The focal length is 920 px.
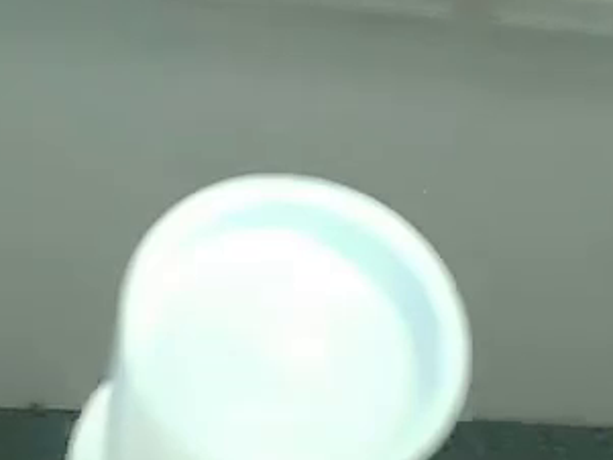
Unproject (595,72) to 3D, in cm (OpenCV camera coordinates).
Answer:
(14.6, -7.9, 49.6)

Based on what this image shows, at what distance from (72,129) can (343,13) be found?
0.144m

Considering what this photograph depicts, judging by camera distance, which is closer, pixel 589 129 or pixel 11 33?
pixel 11 33

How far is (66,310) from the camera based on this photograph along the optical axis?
0.497m

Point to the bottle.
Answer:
(259, 426)

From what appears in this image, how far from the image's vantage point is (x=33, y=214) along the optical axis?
47.2cm

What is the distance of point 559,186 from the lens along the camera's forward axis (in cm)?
51.9

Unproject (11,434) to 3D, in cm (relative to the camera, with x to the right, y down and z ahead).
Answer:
(-16.3, 11.3, 48.9)

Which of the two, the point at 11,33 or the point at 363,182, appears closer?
the point at 11,33

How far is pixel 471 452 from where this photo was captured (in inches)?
21.45

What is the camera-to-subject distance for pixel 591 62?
19.45 inches

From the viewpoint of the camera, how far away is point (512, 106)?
0.496 m

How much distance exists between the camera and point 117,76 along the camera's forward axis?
0.452 metres

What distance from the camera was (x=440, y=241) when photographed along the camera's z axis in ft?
1.706

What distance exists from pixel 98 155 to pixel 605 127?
0.266 meters

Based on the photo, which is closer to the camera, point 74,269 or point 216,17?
point 216,17

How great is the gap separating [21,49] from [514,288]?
0.299 metres

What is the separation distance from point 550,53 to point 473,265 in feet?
0.390
